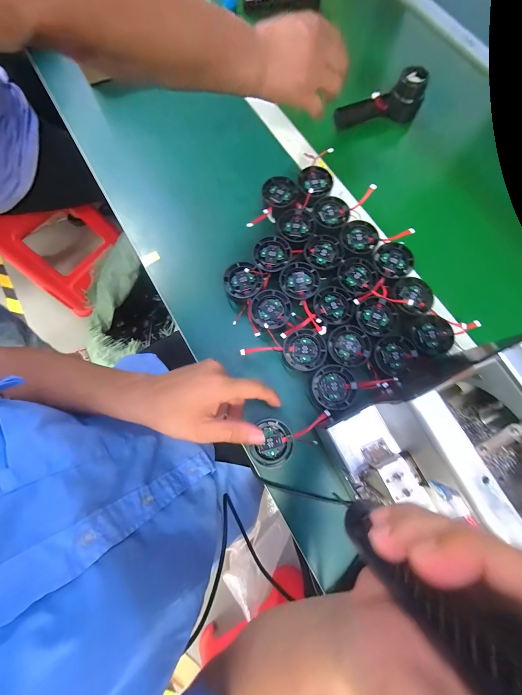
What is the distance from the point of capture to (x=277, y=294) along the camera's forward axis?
1.104 ft

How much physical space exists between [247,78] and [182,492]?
0.52m

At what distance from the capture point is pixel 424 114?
1.47 meters

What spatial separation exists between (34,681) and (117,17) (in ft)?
1.50

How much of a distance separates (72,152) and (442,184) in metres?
2.00

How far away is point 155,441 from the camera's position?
0.34 meters

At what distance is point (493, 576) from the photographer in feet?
0.31

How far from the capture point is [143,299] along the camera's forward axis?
97.5 cm

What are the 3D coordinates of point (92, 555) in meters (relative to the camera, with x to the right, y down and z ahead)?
(-0.127, 0.157, 0.194)

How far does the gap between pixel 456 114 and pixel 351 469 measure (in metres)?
2.13

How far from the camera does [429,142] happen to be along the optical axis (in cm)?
156.3

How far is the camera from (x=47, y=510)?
18.7 centimetres

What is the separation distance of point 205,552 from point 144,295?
88.7 cm

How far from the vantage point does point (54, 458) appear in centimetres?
21.1

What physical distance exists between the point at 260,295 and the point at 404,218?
199.1 cm

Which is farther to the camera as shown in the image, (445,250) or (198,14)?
(445,250)

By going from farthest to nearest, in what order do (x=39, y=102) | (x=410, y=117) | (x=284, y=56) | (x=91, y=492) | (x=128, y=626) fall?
1. (x=39, y=102)
2. (x=410, y=117)
3. (x=284, y=56)
4. (x=91, y=492)
5. (x=128, y=626)

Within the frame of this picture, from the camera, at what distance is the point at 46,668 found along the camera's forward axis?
140mm

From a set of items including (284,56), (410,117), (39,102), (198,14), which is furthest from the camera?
(39,102)

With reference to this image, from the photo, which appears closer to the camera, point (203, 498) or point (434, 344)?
point (434, 344)

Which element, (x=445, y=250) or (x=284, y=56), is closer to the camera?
(x=284, y=56)

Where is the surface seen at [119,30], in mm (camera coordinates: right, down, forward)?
(-121, -272, 220)

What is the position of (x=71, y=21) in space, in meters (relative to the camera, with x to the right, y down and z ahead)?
(-0.150, -0.258, 0.203)
